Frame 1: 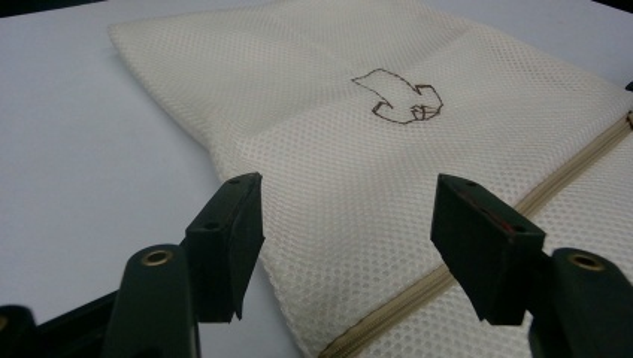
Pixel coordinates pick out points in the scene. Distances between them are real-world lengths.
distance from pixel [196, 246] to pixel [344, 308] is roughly three inches
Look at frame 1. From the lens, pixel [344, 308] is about five inches away.
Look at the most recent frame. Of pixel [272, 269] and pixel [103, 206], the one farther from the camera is pixel [103, 206].
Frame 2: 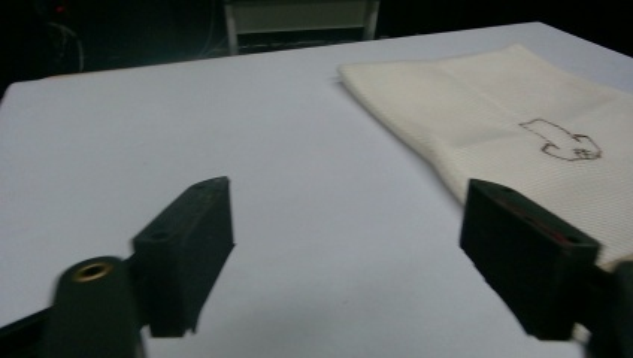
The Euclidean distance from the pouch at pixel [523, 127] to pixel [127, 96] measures sixteen inches.
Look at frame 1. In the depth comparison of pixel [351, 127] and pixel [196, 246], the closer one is pixel [196, 246].
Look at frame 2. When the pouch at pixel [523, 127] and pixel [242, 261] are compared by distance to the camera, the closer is pixel [242, 261].
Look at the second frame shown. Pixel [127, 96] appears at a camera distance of thirteen inches.
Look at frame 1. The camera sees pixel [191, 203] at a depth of seven inches.
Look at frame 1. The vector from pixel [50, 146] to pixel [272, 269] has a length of six inches.
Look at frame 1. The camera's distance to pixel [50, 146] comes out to eight inches.
